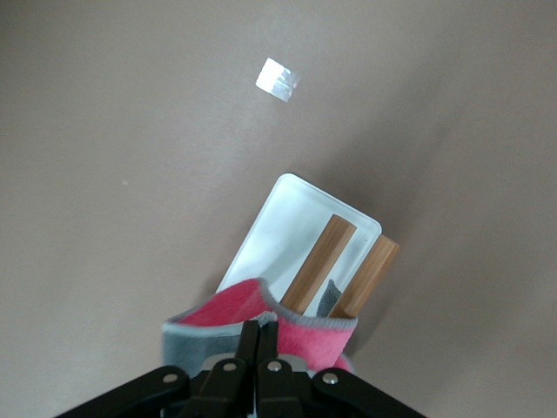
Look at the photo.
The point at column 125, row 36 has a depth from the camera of 28 centimetres.
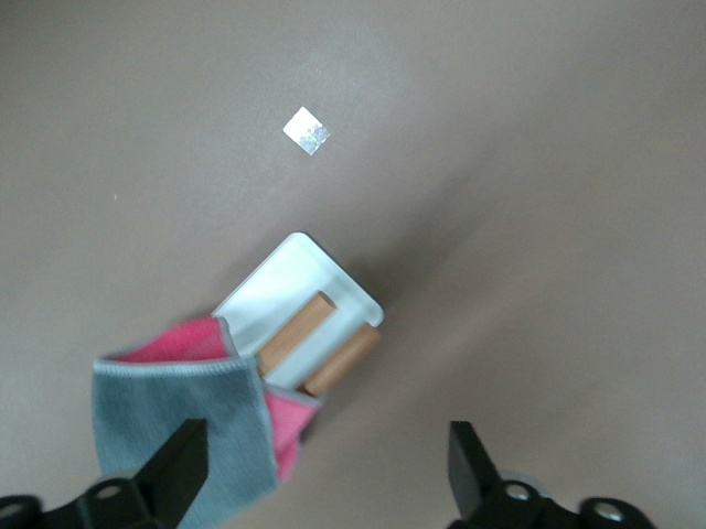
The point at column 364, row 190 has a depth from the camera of 35 centimetres.
